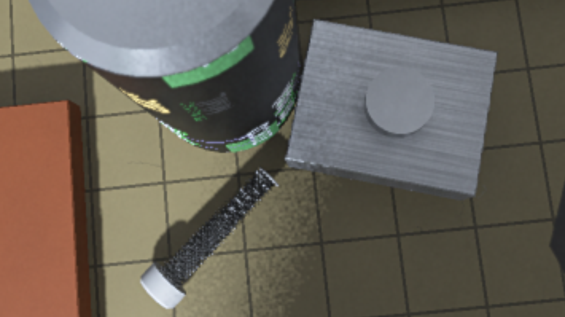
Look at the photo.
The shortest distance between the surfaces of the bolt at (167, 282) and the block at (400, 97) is 7 mm.
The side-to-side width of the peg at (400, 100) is 21 mm.
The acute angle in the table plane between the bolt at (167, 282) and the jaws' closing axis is 48°.
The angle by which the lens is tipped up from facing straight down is 7°.
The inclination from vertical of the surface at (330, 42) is 90°.
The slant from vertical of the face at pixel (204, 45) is 45°.
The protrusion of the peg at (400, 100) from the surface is 10 mm.
